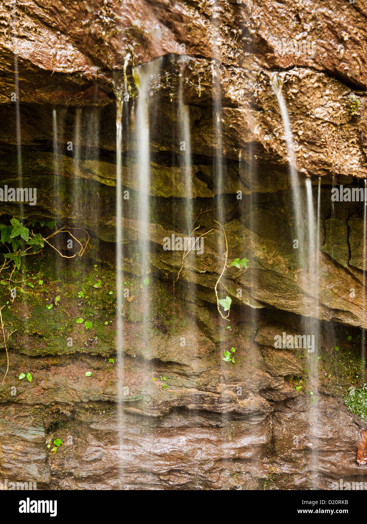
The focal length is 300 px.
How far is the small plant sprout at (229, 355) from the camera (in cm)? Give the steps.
Edges: (232, 346), (232, 363)
Actual span ≈ 27.0 cm
Apparent span = 363 - 346 = 17 px
Depth = focal length * actual span / apparent span = 300 * 27.0 / 17 = 476.5 cm
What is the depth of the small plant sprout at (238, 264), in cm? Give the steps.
Edges: (230, 263), (247, 263)
Actual span ≈ 24.9 cm
Apparent span = 247 - 230 = 17 px
Depth = focal length * actual span / apparent span = 300 * 24.9 / 17 = 439.4 cm
